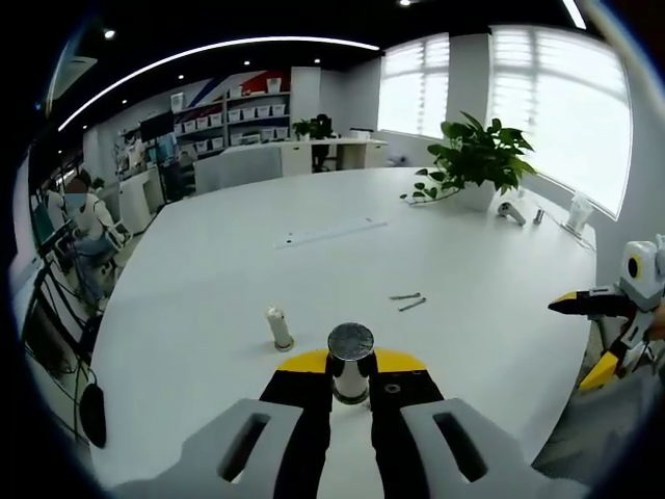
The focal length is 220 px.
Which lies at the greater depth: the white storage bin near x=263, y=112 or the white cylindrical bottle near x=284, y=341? The white storage bin
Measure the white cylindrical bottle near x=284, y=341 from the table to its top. 0.065 m
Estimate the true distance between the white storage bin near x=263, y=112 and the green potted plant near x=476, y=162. 4.828 m
